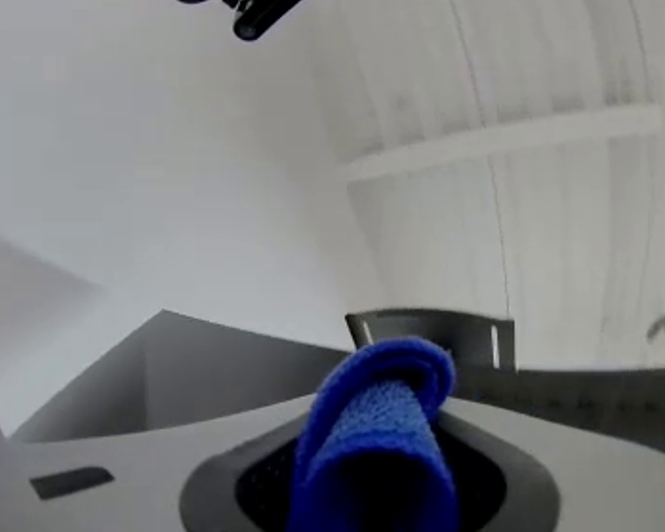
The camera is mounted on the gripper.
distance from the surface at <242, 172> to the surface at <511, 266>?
1.315 m

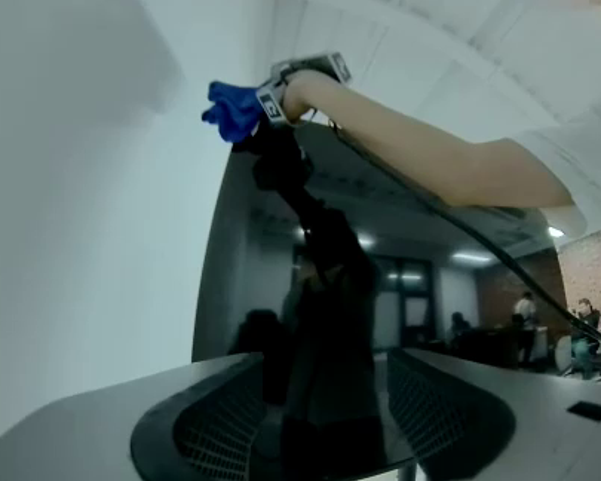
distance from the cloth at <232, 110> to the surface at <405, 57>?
1.499 m

